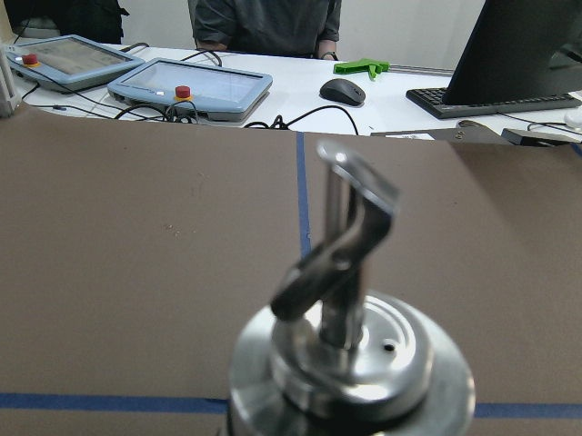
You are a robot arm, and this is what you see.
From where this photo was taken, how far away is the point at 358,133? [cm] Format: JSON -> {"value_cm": 83.4}
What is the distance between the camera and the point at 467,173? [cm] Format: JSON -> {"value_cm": 53.2}
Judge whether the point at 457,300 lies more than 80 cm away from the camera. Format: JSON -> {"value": false}
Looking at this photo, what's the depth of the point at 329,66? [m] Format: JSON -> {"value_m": 1.150}
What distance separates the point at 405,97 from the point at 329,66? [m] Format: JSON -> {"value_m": 0.250}
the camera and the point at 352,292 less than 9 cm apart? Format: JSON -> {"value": false}
